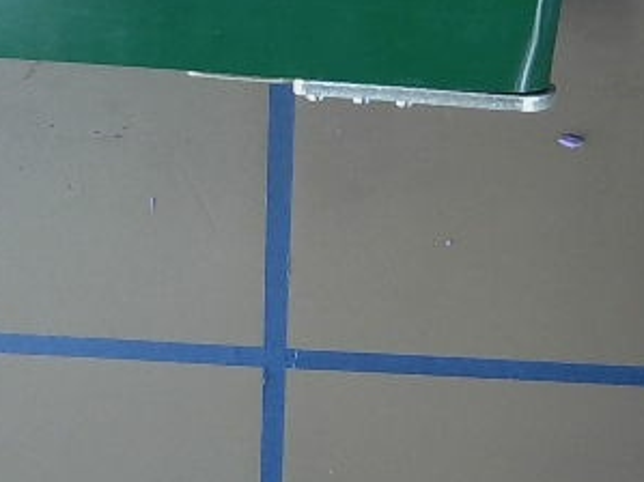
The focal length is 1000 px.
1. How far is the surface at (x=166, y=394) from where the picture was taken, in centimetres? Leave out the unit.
45.0
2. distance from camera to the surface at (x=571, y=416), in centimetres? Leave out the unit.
44.3
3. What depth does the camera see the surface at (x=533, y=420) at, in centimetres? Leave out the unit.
44.6
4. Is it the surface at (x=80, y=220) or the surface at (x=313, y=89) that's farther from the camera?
surface at (x=80, y=220)
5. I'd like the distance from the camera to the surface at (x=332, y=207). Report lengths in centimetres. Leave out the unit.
40.3
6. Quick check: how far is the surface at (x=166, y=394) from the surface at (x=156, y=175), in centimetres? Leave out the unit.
10.6
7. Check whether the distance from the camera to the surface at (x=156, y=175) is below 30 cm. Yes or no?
No.
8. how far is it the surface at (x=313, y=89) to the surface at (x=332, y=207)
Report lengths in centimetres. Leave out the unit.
10.4
